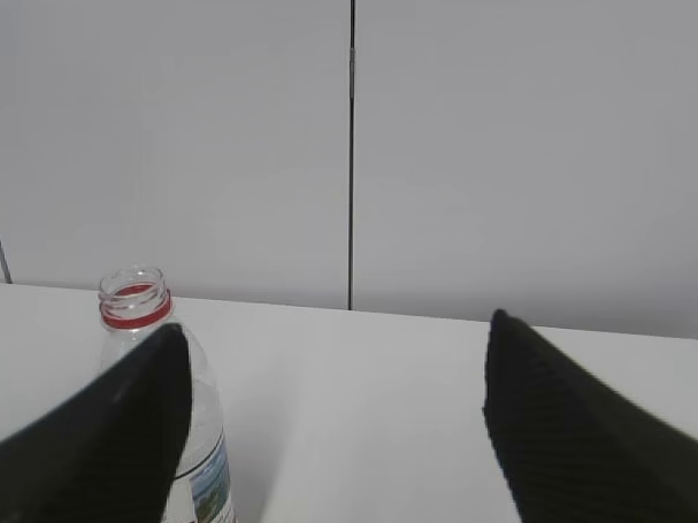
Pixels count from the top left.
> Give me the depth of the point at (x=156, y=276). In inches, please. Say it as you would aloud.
Eleven inches.
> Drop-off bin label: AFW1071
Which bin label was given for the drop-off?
Bin AFW1071
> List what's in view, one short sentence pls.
A clear bottle, two dark gripper fingers, a white surface and grey panels behind it.
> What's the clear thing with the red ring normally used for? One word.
Drinking
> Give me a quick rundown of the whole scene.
A clear bottle with a red ring around its neck stands at the left on a plain white surface, with no cap on top. Two dark gripper fingers reach in from the lower corners, and the one on the left overlaps the bottle. Behind the surface are light grey panels with a dark vertical seam between them.
